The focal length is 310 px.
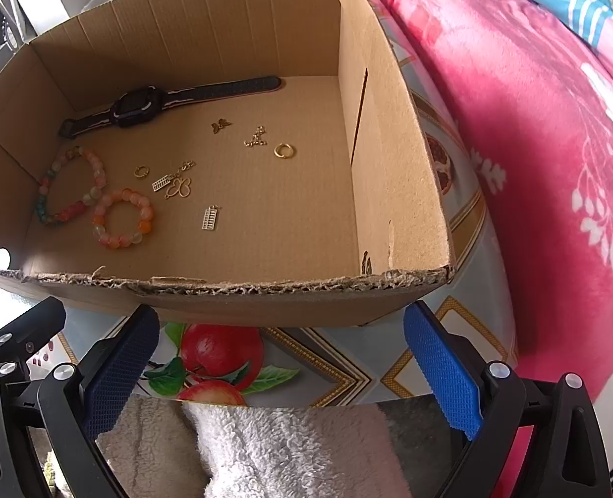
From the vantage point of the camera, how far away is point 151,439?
0.19 metres

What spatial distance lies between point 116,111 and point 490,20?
0.44 m

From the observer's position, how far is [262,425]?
164 mm

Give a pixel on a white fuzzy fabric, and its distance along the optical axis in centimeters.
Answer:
(289,463), 15.8 centimeters

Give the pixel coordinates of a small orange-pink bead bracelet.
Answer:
[121,239]

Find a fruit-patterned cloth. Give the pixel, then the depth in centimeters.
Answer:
(220, 358), 16.7 centimeters

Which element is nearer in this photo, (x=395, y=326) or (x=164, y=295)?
(x=164, y=295)

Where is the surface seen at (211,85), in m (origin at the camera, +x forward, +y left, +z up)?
(0.243, 0.086, 0.151)

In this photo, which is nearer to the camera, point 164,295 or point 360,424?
point 164,295

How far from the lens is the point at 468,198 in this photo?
20.5 cm

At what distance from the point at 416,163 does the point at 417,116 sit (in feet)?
0.05

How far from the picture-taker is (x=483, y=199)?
0.730ft

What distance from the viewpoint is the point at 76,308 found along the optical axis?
176mm

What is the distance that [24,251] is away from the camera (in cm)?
19.1

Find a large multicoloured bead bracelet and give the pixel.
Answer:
[69,210]

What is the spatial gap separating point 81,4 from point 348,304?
2113 millimetres

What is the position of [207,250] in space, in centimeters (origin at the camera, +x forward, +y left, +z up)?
(19.2, 6.4, -0.2)

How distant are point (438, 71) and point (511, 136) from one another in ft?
0.43

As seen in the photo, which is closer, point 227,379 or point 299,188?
point 227,379

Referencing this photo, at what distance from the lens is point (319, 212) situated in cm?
20.0

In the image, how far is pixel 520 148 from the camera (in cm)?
21.4

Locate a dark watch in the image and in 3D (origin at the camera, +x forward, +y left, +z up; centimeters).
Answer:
(138, 106), at (22.4, 15.1, 12.7)

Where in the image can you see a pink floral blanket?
[547,120]
